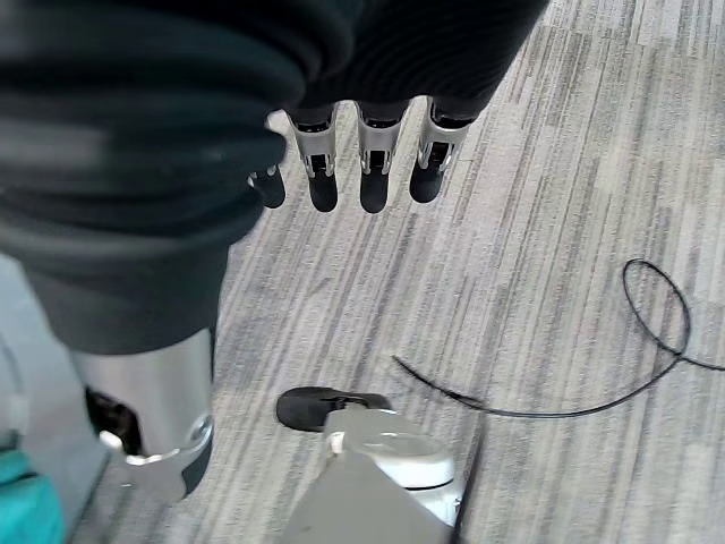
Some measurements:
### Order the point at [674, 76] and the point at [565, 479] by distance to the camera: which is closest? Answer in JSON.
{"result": "point at [565, 479]"}

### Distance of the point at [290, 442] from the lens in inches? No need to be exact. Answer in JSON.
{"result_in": 22}

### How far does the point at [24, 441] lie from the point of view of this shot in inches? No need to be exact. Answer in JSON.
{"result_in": 15}

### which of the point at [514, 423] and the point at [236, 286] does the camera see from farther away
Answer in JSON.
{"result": "point at [236, 286]"}

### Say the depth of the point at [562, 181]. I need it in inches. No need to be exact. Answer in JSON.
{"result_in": 25}

